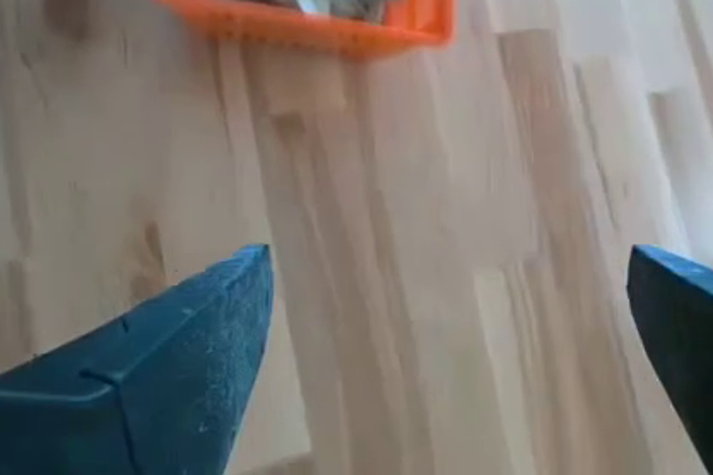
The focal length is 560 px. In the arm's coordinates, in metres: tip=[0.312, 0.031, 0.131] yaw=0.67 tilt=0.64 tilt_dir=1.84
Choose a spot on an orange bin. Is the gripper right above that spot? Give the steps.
Orange bin: at (346, 35)
Spot straight below the gripper: (335, 282)
Gap right in the image ~ -0.007 m
Gap up in the image ~ 0.093 m
Image right, in the arm's axes = (cos(yaw), sin(yaw)) = (cos(0.67), sin(0.67)) = (0.784, 0.621)
Image up, in the arm's axes = (-sin(yaw), cos(yaw)) = (-0.621, 0.784)
Move = gap right * image right + gap up * image up = -0.007 * (0.784, 0.621) + 0.093 * (-0.621, 0.784) = (-0.063, 0.069) m
Goal = tip + move = (0.312, 0.031) + (-0.063, 0.069) = (0.249, 0.100) m
Distance to move = sqrt((-0.063)**2 + 0.069**2) = 0.093 m
Lined up (within 0.02 m)? 0.093 >= 0.02, so no
